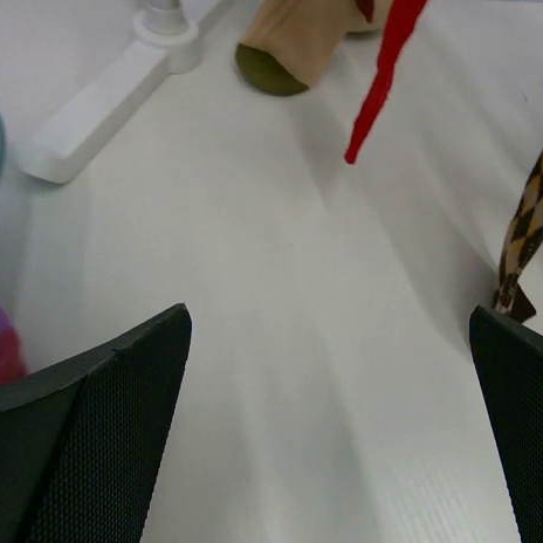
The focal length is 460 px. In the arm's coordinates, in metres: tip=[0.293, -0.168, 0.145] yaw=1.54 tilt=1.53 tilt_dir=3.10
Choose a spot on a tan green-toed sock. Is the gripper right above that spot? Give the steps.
Tan green-toed sock: pixel (301, 22)
Going straight down, the gripper lands at: (287, 436)
Gap right in the picture ≈ -0.016 m, after correcting for the viewing angle (in raw pixels, the point is right of the landing spot)
Gap up in the picture ≈ 0.333 m
Picture right, in the arm's axes = (cos(yaw), sin(yaw)) = (cos(1.54), sin(1.54)) = (0.031, 1.000)
Picture up, in the arm's axes = (-sin(yaw), cos(yaw)) = (-1.000, 0.031)
Move = gap right × picture right + gap up × picture up = -0.016 × (0.031, 1.000) + 0.333 × (-1.000, 0.031) = (-0.333, -0.006) m
Goal = tip + move = (0.293, -0.168) + (-0.333, -0.006) = (-0.040, -0.174) m
Distance to move = √((-0.333)² + (-0.006)²) = 0.333 m
Lined up (within 0.02 m)? 0.333 ≥ 0.02, so no
